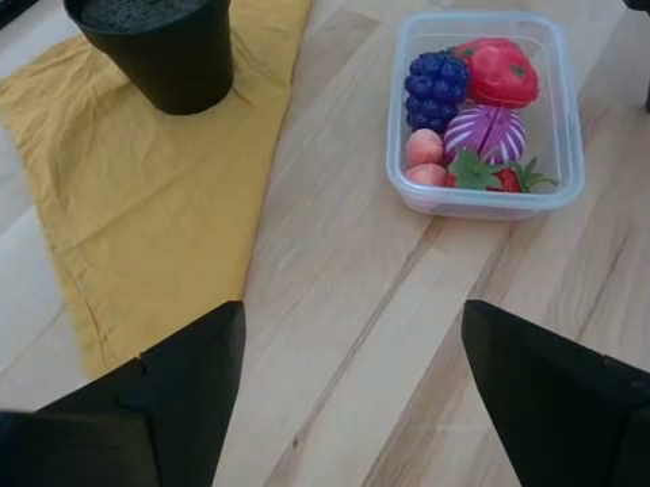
How far does the camera sit from the spot at pixel (7,199)? A rough figure will do. Answer: 35 centimetres
The spot at pixel (435,164) is how far from the camera? A rough figure will do. Answer: 31 centimetres
How far into the scene is the spot at pixel (463,122), counting from the camera? A rough figure will do. Answer: 31 centimetres
